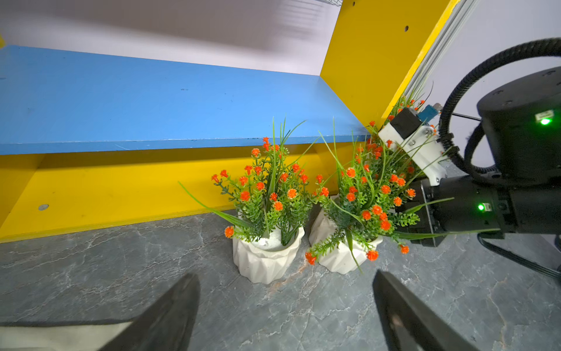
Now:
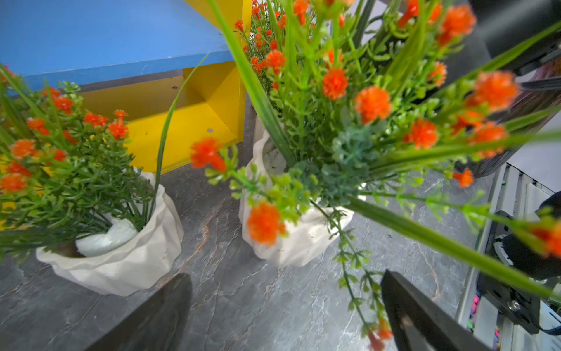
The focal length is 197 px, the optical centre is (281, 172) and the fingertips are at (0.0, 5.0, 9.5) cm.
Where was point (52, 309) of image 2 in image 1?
[214, 270]
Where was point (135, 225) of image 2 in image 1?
[281, 238]
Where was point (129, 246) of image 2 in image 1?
[284, 253]
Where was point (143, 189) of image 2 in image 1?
[301, 218]
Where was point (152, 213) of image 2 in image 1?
[296, 235]
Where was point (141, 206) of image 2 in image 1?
[291, 227]
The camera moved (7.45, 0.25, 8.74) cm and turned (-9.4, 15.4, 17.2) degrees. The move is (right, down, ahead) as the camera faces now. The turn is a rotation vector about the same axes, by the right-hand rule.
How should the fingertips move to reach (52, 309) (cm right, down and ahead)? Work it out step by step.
Match in image 1: (214, 270)
Lens distortion: small
Without the rotation = (214, 270) rotated by (9.4, -15.4, -17.2) degrees = (187, 265)
Parallax in x = 187 - 52 = 135 px
Pixels from centre = 187 - 281 = -94 px
Depth = (focal length * move right - pixels from centre * move ahead) / parallax = (197 * 7.45 - (-94) * 8.74) / 135 = (1467.65 - (-821.56)) / 135 = 2289.21 / 135 = 17.0 cm
Right of the camera ≈ -19.9 cm
Down from the camera ≈ 11.0 cm
From the fingertips = (right, down, depth) - fingertips = (-19.9, 11.0, 17.0) - (0.0, 5.0, 9.5) = (-19.9, 6.0, 7.5) cm
Would the fingertips close on that exact spot? no
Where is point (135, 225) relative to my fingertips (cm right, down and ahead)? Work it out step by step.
Match in image 1: (281, 238)
Lens distortion: small
Without the rotation = (281, 238) rotated by (9.4, -15.4, -17.2) degrees = (243, 210)
Parallax in x = 243 - 135 = 108 px
Pixels from centre = 243 - 281 = -38 px
Depth = (focal length * move right - pixels from centre * move ahead) / parallax = (197 * 7.45 - (-38) * 8.74) / 108 = (1467.65 - (-332.12)) / 108 = 1799.77 / 108 = 16.7 cm
Right of the camera ≈ -12.5 cm
Down from the camera ≈ 4.2 cm
From the fingertips = (right, down, depth) - fingertips = (-12.5, 4.2, 16.7) - (0.0, 5.0, 9.5) = (-12.5, -0.8, 7.2) cm
Would the fingertips close on that exact spot? no
